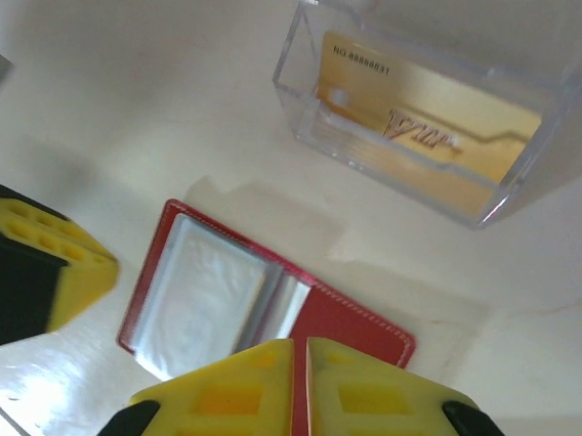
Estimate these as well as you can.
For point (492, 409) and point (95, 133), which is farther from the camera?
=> Point (95, 133)
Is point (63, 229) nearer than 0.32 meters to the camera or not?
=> Yes
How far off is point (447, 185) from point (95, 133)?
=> 0.219 meters
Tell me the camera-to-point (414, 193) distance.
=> 0.190 meters
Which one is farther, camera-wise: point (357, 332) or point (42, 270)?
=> Point (357, 332)
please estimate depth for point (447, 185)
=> 0.184 meters
